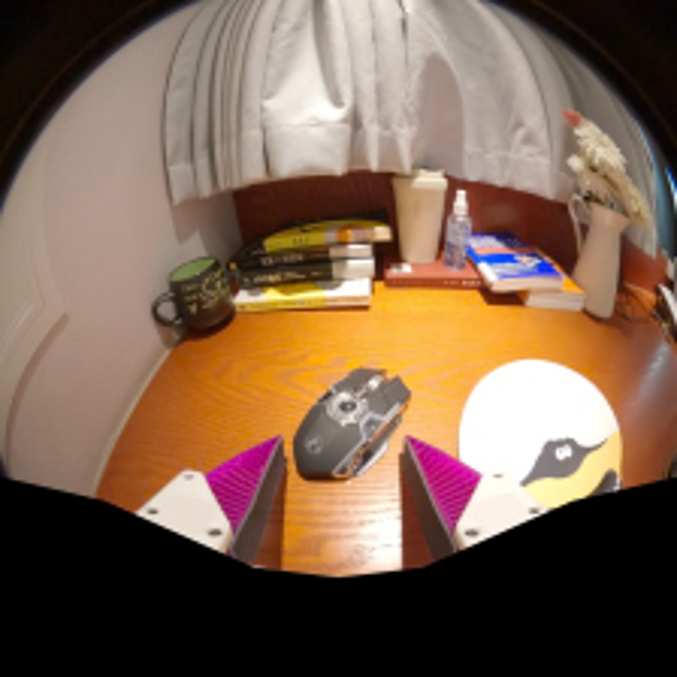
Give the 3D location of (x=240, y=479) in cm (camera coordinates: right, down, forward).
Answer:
(-4.6, 6.5, 10.3)

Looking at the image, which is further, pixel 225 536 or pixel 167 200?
pixel 167 200

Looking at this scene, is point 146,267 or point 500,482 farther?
point 146,267

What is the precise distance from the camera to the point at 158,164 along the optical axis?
0.264 m

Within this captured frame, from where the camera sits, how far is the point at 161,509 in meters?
0.063

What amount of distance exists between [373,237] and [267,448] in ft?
1.147

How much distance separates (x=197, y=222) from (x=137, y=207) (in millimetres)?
153

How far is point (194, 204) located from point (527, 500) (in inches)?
21.88

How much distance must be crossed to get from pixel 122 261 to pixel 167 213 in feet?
0.399

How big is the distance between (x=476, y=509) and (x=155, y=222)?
46.8 centimetres

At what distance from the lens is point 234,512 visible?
0.077m

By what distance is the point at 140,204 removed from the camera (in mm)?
258

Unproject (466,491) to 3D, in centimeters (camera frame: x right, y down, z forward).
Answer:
(5.4, 6.5, 8.8)

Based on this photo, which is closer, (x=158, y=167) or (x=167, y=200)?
(x=158, y=167)

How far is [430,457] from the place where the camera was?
0.127m

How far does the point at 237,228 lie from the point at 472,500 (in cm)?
64.1

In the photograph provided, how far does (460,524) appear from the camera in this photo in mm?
66

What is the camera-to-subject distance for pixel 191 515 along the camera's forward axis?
0.066 m

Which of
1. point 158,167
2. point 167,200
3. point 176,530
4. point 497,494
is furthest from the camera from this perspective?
point 167,200

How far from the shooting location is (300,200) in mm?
521

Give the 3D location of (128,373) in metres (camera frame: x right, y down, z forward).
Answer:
(-0.289, 0.049, 0.273)

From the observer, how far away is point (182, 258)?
37.9cm

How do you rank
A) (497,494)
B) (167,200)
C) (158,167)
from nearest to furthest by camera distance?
(497,494) < (158,167) < (167,200)
